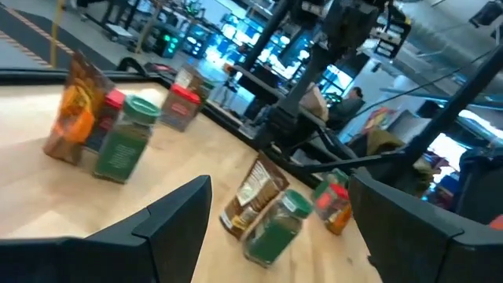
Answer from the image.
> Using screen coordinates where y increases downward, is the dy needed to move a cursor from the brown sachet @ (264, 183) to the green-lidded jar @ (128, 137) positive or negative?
Negative
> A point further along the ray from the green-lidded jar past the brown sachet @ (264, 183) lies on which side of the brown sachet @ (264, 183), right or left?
Right
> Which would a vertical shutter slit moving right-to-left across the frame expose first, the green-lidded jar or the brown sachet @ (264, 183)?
The brown sachet
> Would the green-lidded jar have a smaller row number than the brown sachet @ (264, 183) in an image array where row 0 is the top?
Yes
